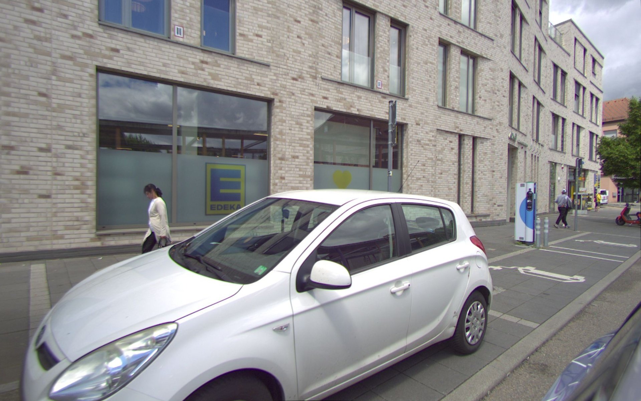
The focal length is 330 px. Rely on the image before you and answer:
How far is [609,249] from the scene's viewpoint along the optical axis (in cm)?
916

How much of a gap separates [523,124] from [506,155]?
3.90m

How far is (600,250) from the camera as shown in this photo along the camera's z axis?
9076 mm

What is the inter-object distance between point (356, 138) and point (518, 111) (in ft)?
36.0

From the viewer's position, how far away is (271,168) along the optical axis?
8961mm

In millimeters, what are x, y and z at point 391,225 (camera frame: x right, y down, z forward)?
(847, 312, 3723)

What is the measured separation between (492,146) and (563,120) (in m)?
15.0

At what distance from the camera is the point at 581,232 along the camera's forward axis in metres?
12.8

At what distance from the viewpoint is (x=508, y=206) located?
51.2 ft

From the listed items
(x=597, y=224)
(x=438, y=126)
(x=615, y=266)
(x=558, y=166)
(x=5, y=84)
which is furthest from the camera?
(x=558, y=166)

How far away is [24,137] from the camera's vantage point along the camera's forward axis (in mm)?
6018

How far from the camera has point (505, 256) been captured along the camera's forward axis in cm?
781

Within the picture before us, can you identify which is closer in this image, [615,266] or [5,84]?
[5,84]

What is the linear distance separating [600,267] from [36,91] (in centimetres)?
1158

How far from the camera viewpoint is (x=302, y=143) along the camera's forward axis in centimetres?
927

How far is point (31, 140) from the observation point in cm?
608

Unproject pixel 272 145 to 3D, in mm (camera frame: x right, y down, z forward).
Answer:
(-1177, -1335, 8926)

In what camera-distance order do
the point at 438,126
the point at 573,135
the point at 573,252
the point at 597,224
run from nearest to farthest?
1. the point at 573,252
2. the point at 438,126
3. the point at 597,224
4. the point at 573,135

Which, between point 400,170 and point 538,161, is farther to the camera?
point 538,161

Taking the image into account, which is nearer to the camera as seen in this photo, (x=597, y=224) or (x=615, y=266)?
(x=615, y=266)

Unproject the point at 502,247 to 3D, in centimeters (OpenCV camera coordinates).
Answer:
(509, 132, 906)

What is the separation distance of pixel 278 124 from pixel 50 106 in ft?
15.7

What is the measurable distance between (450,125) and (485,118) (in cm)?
248
